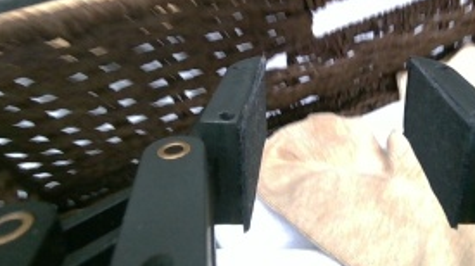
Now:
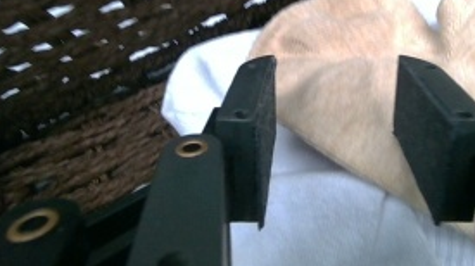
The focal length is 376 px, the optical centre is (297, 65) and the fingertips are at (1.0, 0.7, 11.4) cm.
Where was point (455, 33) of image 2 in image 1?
[397, 158]
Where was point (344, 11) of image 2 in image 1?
[324, 133]
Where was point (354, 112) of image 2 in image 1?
[326, 207]
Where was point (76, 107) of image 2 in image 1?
[116, 185]
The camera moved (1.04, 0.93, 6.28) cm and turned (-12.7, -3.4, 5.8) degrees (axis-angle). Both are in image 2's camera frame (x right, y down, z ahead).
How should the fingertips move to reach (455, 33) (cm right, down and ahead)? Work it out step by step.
Same point in image 1: (397, 158)
Lens distortion: small
With the camera's turn undone = (397, 158) rotated by (12.7, 3.4, -5.8) degrees = (423, 62)
Parallax in x = 423 - 455 = -32 px
Pixels from centre = 423 - 297 = 126 px
Depth = (focal length * move right - pixels from centre * move ahead) / parallax = (376 * 1.04 - 126 * 6.28) / (-32) = (391.04 - 791.28) / (-32) = -400.24 / (-32) = 12.5 cm
Right of the camera = (x - centre x) * depth / focal length = (455 - 297) * 12.5 / 376 = 5.3 cm
Down from the camera = (y - centre y) * depth / focal length = (33 - 65) * 12.5 / 376 = -1.1 cm
From the fingertips = (right, down, depth) - fingertips = (5.3, -1.1, 12.5) - (1.0, 0.7, 11.4) = (4.3, -1.8, 1.1) cm
Would closing now pinch that exact spot? no
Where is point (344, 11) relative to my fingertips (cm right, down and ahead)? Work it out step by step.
Same point in image 1: (324, 133)
Lens distortion: small
With the camera's turn undone = (324, 133) rotated by (12.7, 3.4, -5.8) degrees = (349, 45)
Parallax in y = 45 - 11 = 34 px
Pixels from centre = 45 - 65 = -20 px
Depth = (focal length * move down - pixels from centre * move ahead) / parallax = (376 * 0.93 - (-20) * 6.28) / 34 = (349.68 - (-125.6)) / 34 = 475.28 / 34 = 14.0 cm
Right of the camera = (x - centre x) * depth / focal length = (344 - 297) * 14.0 / 376 = 1.8 cm
Down from the camera = (y - centre y) * depth / focal length = (11 - 65) * 14.0 / 376 = -2.0 cm
From the fingertips = (right, down, depth) - fingertips = (1.8, -2.0, 14.0) - (1.0, 0.7, 11.4) = (0.8, -2.7, 2.6) cm
Would closing now pinch that exact spot? no
